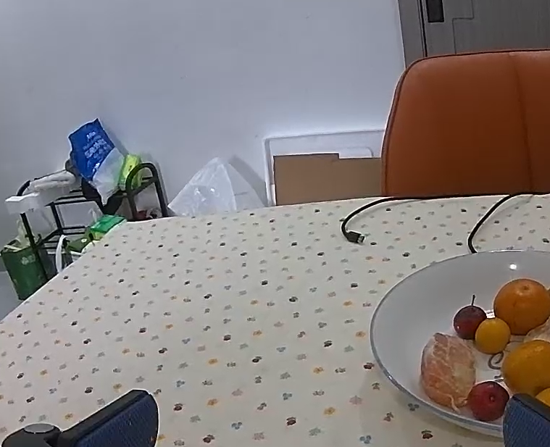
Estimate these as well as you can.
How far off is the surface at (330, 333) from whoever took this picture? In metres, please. 0.427 metres
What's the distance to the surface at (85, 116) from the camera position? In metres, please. 2.155 metres
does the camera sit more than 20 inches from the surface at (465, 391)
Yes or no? no
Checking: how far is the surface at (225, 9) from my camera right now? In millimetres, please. 1819 millimetres
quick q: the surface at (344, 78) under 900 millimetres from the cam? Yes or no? no
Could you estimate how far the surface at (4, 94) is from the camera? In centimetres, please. 224.1 centimetres
